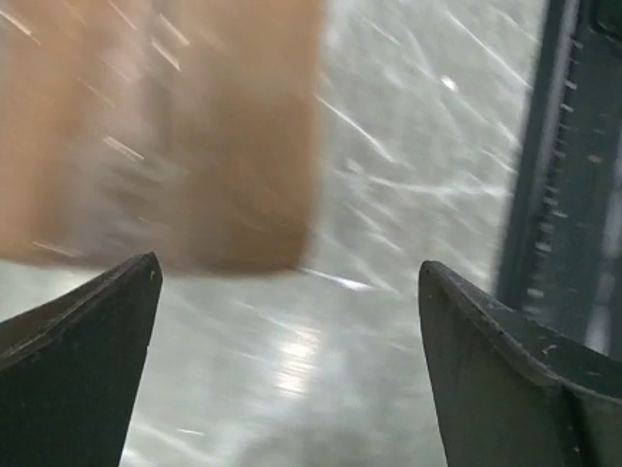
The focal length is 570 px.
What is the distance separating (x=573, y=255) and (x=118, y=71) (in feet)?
1.36

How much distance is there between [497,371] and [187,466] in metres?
0.35

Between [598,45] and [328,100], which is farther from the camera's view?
[598,45]

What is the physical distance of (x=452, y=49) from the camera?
44.9 centimetres

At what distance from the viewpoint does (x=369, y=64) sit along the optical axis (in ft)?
1.41

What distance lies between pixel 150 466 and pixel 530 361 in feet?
1.17

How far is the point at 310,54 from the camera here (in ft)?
0.61

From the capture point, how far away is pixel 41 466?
8.9 centimetres

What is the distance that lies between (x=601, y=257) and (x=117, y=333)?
0.46m

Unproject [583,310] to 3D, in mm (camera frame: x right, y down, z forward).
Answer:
(227, 64, 471)

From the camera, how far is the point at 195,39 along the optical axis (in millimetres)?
178

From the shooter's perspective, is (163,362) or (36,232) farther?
(163,362)

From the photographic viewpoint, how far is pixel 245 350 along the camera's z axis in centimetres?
40.0

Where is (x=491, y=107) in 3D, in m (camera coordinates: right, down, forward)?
(0.148, -0.103, 0.457)

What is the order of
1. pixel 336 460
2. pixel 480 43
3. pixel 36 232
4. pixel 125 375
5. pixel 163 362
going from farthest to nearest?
pixel 480 43, pixel 336 460, pixel 163 362, pixel 36 232, pixel 125 375

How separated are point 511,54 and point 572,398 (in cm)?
45.4

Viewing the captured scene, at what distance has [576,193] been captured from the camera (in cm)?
47.3

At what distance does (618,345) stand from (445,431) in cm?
42.7

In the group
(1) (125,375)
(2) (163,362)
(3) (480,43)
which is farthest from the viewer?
(3) (480,43)

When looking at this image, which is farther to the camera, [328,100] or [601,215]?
[601,215]

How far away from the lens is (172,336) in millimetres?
388

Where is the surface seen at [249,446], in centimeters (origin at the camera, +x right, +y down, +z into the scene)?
(-4.3, 14.8, 40.0)

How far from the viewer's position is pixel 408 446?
431mm
